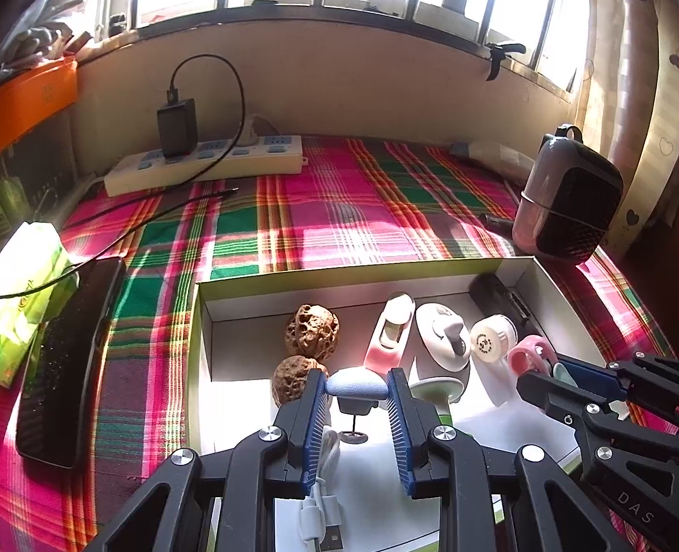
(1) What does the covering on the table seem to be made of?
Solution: It seems to be made of woven fabric.
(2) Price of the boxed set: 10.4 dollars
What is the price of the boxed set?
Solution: 10.4 dollars
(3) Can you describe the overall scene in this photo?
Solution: A table with a colourful plaid cloth stands by a bright window, holding a shallow open box of small objects. Black gripper jaws reach in from the bottom of the view and hold a small rounded item over the box. A dark phone, a power strip with a charger and other items are around the box.
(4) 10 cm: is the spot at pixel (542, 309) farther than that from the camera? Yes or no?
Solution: Yes.
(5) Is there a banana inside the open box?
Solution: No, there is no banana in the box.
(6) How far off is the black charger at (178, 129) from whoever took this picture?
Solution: 27.1 cm.
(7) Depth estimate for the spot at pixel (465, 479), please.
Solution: 5.3 cm.
